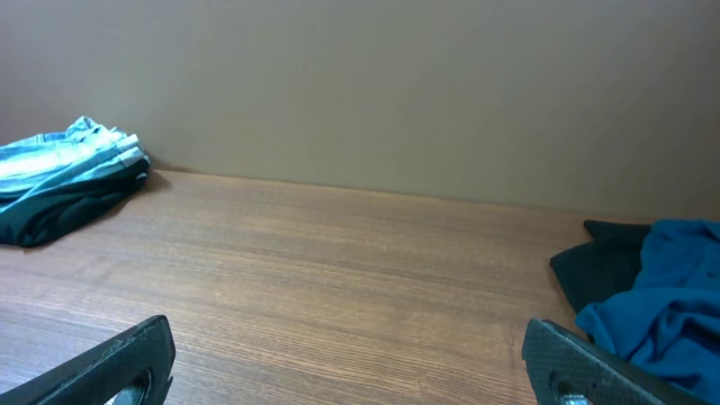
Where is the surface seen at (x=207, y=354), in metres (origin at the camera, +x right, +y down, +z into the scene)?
(-0.131, 0.135, 0.318)

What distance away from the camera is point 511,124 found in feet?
1.785

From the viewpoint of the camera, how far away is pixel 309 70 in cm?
57.3

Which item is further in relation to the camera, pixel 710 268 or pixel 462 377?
pixel 710 268

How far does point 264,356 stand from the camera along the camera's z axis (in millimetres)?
318

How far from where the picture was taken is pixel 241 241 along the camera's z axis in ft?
1.605

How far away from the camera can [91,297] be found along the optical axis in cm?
38.3

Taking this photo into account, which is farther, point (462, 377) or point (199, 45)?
point (199, 45)

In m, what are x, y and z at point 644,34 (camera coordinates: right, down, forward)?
(0.365, -0.212, 0.459)

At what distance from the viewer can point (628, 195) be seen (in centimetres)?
55.3

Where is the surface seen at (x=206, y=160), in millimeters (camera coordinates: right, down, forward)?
(-287, -78, 696)

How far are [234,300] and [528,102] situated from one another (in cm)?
47.3

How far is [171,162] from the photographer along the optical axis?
2.354ft

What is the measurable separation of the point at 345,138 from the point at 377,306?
12.61 inches

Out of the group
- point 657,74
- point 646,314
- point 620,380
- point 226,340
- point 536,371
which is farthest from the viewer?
point 657,74

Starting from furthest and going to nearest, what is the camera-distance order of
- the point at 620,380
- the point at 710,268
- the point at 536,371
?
the point at 710,268, the point at 536,371, the point at 620,380

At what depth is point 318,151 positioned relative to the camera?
0.634 metres

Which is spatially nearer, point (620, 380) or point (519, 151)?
point (620, 380)

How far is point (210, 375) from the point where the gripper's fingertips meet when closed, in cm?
26.1

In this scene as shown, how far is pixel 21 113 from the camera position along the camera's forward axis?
743 millimetres

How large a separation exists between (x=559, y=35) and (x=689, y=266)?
31.6 cm

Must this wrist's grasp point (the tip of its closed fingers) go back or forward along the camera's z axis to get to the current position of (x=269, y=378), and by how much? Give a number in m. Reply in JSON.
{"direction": "forward", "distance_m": 0.203}

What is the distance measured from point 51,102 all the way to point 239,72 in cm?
42.6

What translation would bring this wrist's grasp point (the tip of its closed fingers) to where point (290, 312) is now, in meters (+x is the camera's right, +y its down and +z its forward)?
(-0.066, 0.077, 0.273)

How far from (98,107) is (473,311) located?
2.475 feet

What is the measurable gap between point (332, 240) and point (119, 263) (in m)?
0.261

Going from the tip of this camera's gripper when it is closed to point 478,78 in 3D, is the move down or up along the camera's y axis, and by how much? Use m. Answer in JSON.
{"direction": "up", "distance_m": 0.212}
